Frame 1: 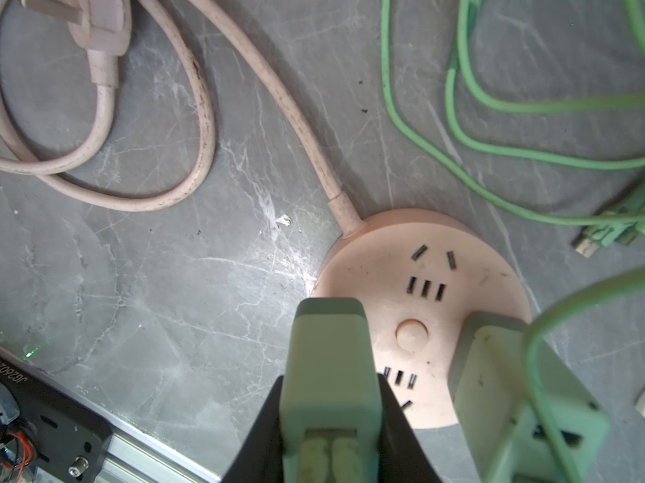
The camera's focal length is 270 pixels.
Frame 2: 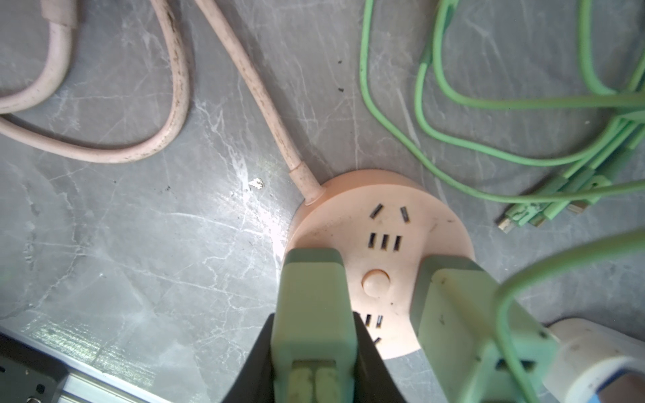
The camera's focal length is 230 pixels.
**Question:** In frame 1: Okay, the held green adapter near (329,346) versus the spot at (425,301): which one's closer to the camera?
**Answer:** the held green adapter near (329,346)

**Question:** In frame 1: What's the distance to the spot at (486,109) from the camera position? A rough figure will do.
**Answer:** 12 cm

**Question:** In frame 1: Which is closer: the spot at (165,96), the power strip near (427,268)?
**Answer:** the power strip near (427,268)

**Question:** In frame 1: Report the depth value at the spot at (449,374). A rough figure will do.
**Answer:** 12 cm

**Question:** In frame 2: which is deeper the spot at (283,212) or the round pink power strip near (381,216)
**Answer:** the spot at (283,212)

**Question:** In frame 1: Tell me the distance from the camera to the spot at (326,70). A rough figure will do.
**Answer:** 13 cm

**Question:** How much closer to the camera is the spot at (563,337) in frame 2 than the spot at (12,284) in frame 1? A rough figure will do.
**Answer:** 5 cm

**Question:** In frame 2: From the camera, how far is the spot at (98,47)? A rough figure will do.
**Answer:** 11 cm

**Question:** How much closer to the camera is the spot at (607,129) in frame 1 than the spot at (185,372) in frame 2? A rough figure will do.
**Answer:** 6 cm

